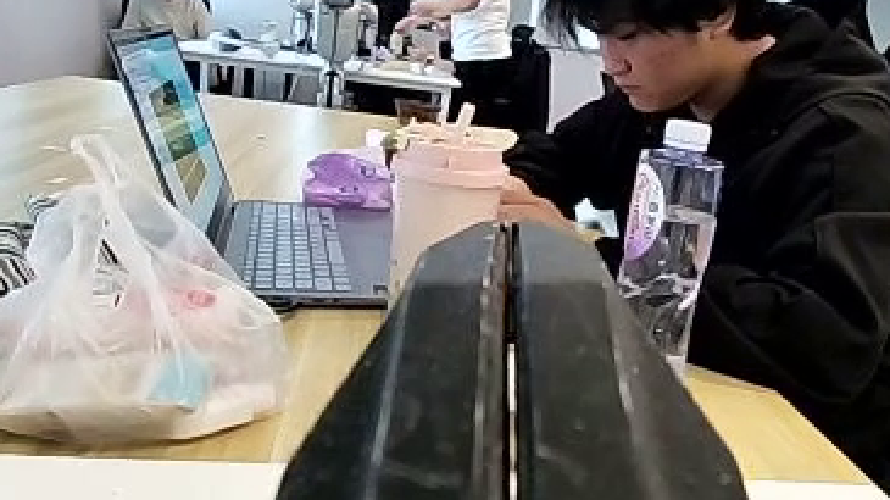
Prompt: How wide is the plastic bag @ 132,340 from the gripper's point of view in cm?
Response: 16.6 centimeters

Prompt: the plastic bag @ 132,340 or the bottle @ 669,230 nearer to camera
Response: the plastic bag

Prompt: How much distance separates the camera from the cup @ 452,169 in cm?
Response: 55.7 centimeters

